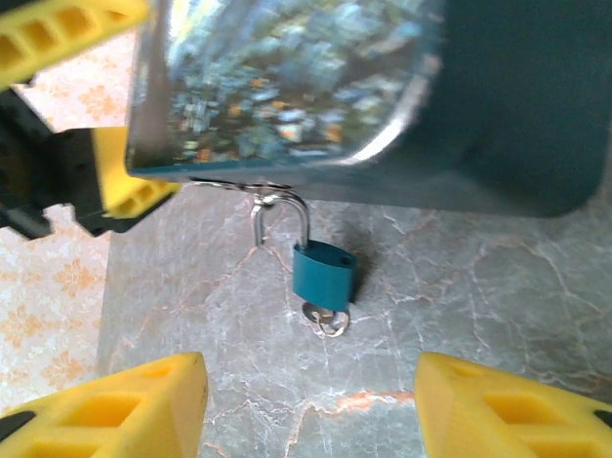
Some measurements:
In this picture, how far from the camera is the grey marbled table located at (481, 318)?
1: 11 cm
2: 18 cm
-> 1: 11 cm
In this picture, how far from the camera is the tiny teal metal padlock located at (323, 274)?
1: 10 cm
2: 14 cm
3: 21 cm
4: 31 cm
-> 2: 14 cm
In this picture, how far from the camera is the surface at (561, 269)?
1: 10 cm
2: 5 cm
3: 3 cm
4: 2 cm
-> 1: 10 cm
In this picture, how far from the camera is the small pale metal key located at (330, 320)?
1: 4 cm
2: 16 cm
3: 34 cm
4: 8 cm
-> 2: 16 cm
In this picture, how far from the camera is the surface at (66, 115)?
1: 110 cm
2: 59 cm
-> 2: 59 cm
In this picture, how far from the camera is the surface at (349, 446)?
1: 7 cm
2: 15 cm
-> 2: 15 cm
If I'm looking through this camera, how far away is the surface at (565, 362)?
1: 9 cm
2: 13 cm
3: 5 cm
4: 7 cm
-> 1: 9 cm
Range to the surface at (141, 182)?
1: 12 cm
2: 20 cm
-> 2: 20 cm
